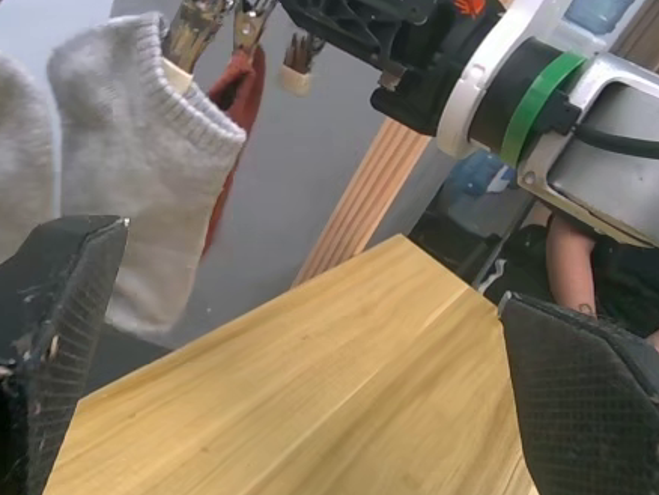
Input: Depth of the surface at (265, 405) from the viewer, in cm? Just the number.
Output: 41.3
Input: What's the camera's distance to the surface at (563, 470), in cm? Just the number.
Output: 8.5
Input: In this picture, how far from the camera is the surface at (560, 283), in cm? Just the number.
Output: 100.8
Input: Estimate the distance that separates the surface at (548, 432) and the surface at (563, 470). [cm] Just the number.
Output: 0.7
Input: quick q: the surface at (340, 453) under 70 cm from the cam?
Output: yes
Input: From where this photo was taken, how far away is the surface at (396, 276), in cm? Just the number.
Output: 65.0
